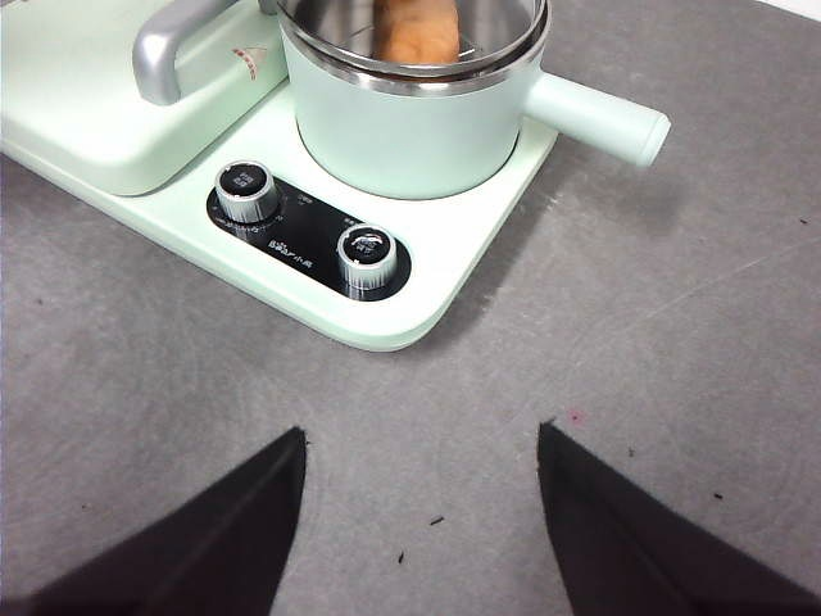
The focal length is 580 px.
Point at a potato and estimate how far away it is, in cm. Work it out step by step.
Position in the image: (417, 28)
Opposite edges: (375, 32), (458, 32)
Size in pixels = 458 − 375 = 83 px
Physical size ≈ 4.8 cm
Distance = focal length × physical size ÷ size in pixels = 580 × 4.8 ÷ 83 = 33.5 cm
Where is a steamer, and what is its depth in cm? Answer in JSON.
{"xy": [412, 128], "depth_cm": 31.7}
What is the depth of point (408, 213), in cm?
36.1
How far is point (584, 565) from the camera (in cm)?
9.6
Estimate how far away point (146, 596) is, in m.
0.067
